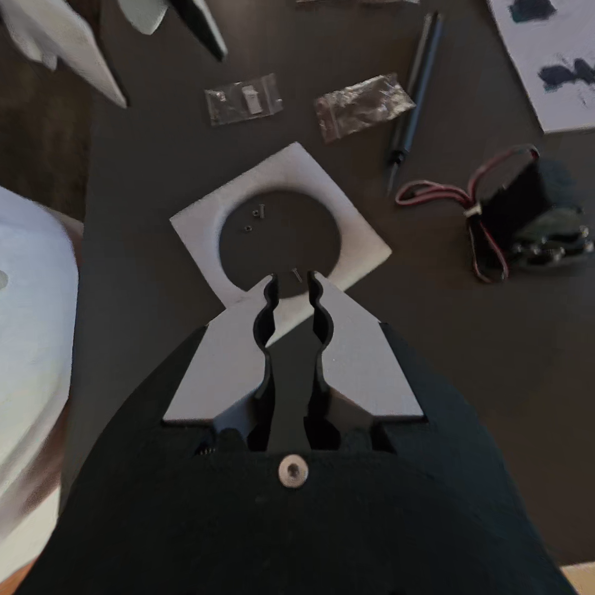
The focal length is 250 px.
Between the foam @ (354,231) and the surface at (447,25), the one closer to the camera is the foam @ (354,231).
Measured point to point, the surface at (174,366) and the foam @ (354,231) are 14.9 cm apart.
The distance between the camera and the surface at (565,478) comes out to 15.9 cm.
Between the surface at (102,345) and the surface at (326,194), the distance is 19.4 cm.
The depth of the surface at (478,319) is 18.0 cm.
In terms of distance to the camera, between the surface at (174,366) and the surface at (326,194) the larger belongs to the surface at (326,194).
The distance between the lens and the surface at (142,219) is 19.6 cm.
